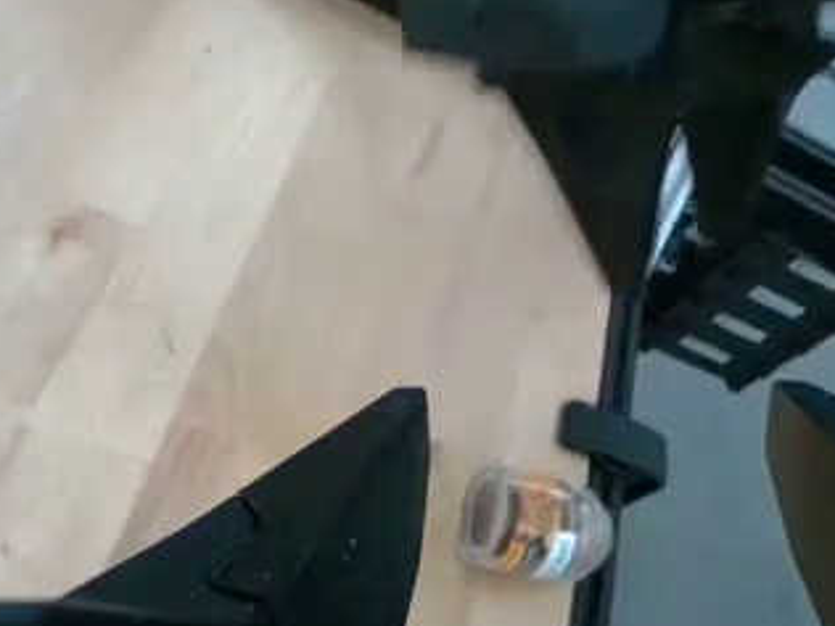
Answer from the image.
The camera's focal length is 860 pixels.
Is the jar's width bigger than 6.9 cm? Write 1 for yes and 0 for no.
0
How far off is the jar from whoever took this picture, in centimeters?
About 35.0 cm from the camera.
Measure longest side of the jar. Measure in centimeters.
I'd guess 6.7 cm.
